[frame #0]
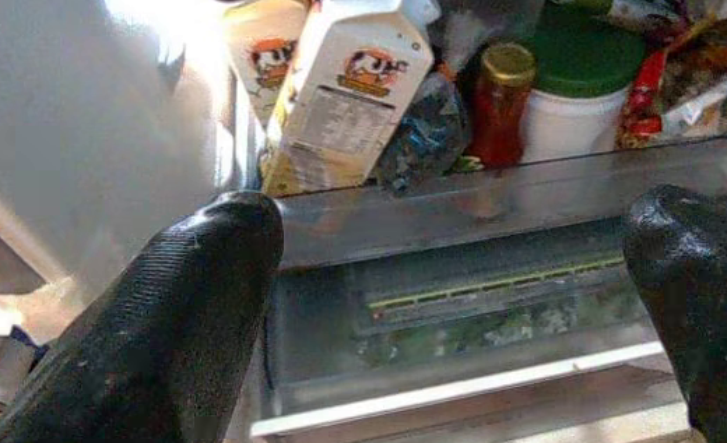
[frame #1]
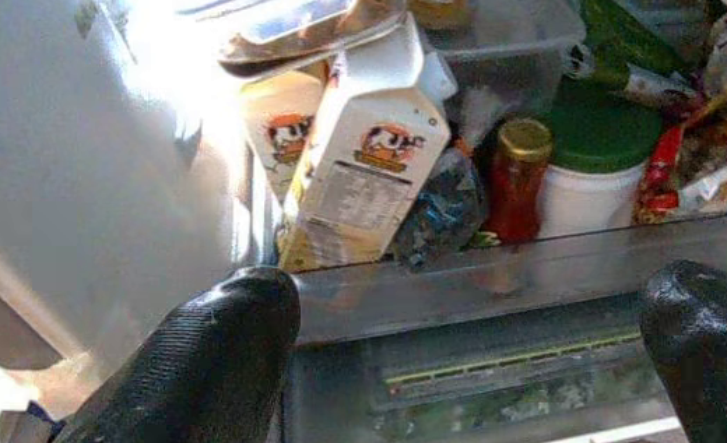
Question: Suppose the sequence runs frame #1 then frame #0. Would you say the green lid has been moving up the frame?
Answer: yes

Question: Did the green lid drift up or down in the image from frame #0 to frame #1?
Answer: down

